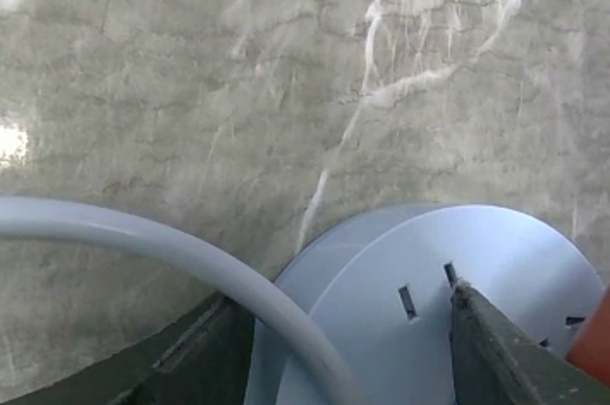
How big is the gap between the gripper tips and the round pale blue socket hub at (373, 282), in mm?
9mm.
